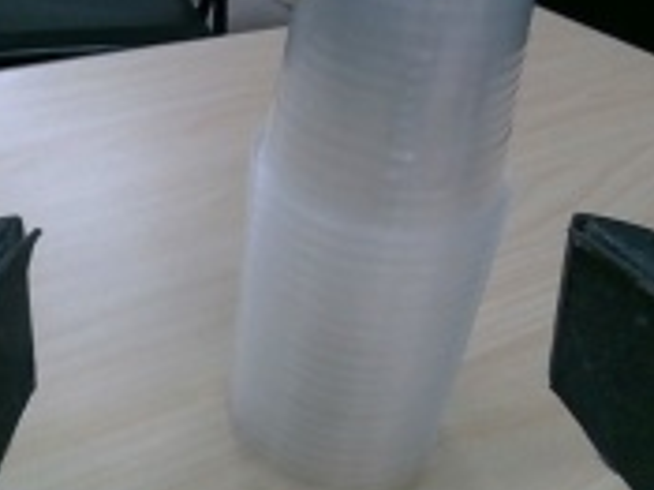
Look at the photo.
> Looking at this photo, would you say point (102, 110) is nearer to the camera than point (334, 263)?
No.
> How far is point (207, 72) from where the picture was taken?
Around 48.6 cm.
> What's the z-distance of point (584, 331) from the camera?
Around 10.2 cm.
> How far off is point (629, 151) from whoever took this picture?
Around 47.5 cm.
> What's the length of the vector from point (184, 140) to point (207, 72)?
Around 8.6 cm.
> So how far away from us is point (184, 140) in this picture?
Around 41.7 cm.
